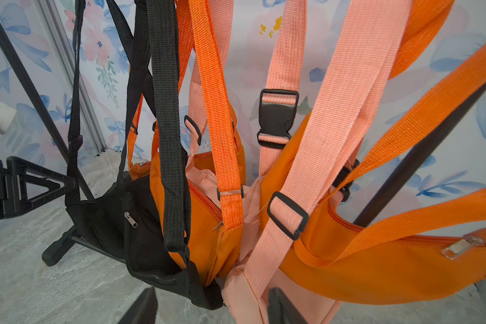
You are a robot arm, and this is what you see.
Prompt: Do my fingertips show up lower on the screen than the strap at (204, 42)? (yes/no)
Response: Yes

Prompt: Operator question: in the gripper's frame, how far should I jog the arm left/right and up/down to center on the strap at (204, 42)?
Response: Left: 0.4 in and up: 4.4 in

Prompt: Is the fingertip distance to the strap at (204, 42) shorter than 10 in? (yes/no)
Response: Yes

